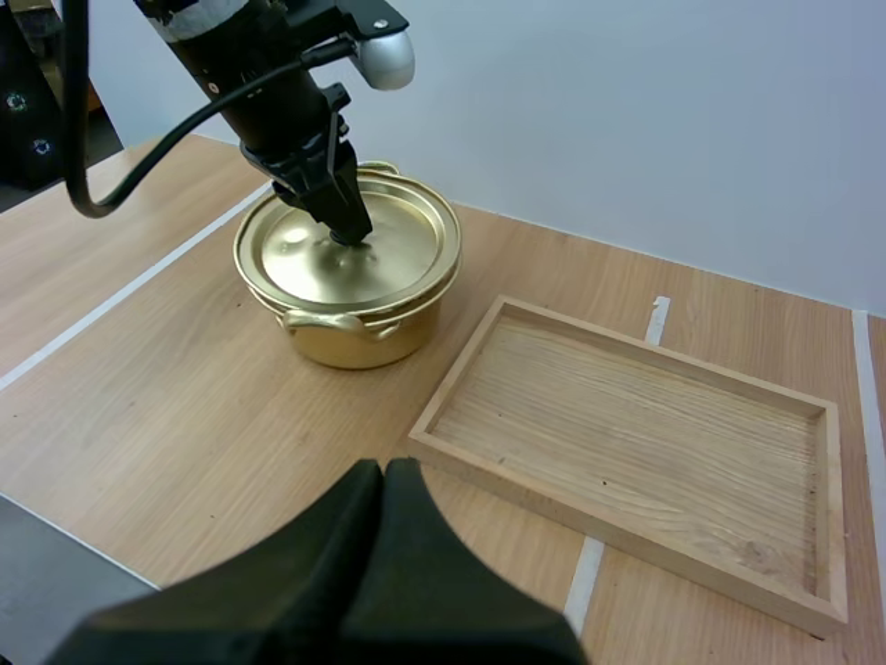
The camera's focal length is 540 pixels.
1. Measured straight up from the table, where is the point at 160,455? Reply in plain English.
Measured up from the table, the point at 160,455 is at 0.0 centimeters.
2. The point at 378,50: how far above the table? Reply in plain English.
The point at 378,50 is 23.0 centimeters above the table.
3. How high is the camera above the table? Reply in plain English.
The lens's height over the table is 32.6 centimeters.
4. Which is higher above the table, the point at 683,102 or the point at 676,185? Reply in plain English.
Of the point at 683,102 and the point at 676,185, the point at 683,102 is higher.
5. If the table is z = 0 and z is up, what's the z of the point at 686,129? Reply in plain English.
The point at 686,129 is 12.8 centimeters above the table.
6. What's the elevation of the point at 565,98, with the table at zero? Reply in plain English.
The point at 565,98 is 13.4 centimeters above the table.
